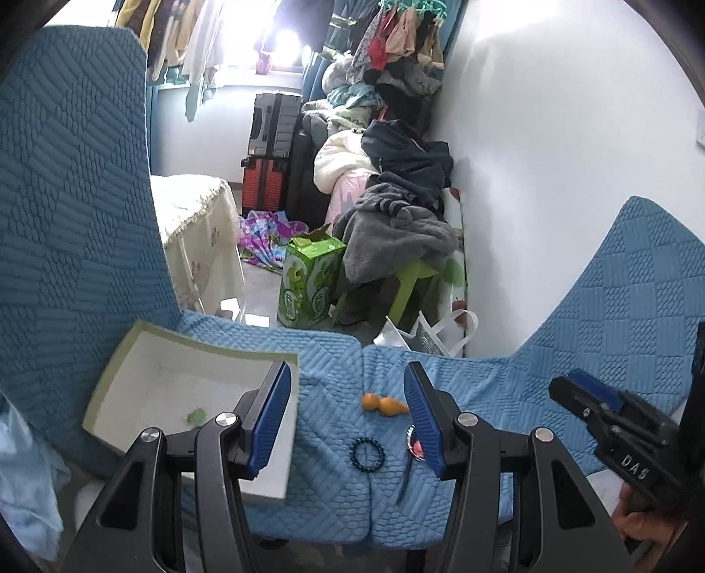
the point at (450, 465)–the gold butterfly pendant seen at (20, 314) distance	Not in the image.
green carton pixel	(309, 282)
pixel of the open pale-green box	(194, 388)
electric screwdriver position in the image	No electric screwdriver in this image.
orange gourd-shaped pendant pixel	(384, 403)
the point at (250, 123) distance from lens	173.3 cm.
